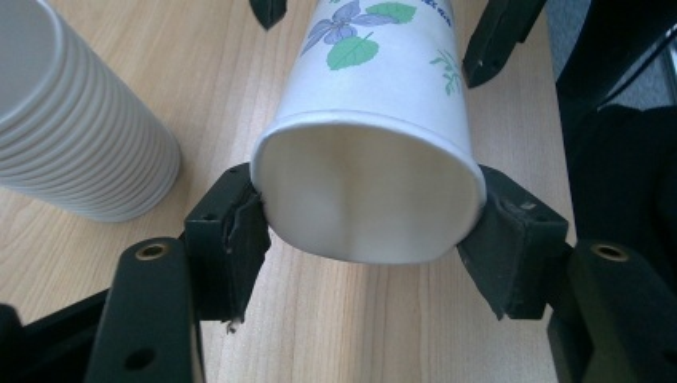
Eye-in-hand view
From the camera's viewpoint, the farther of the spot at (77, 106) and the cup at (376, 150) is the spot at (77, 106).
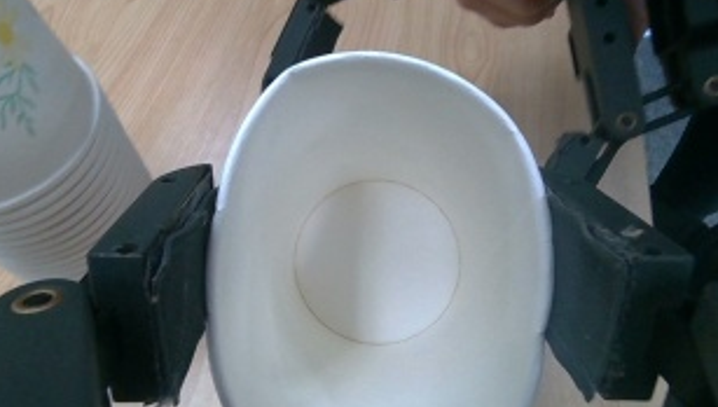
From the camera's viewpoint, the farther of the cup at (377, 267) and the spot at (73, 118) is the spot at (73, 118).
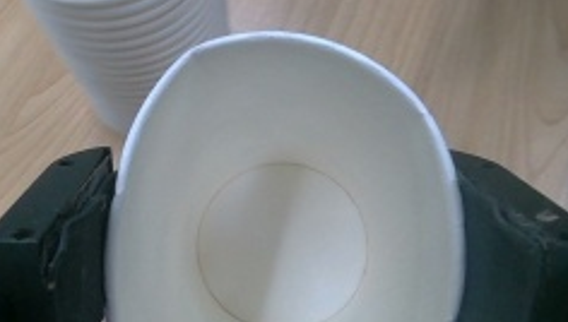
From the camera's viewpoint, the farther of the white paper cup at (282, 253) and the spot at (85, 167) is the white paper cup at (282, 253).
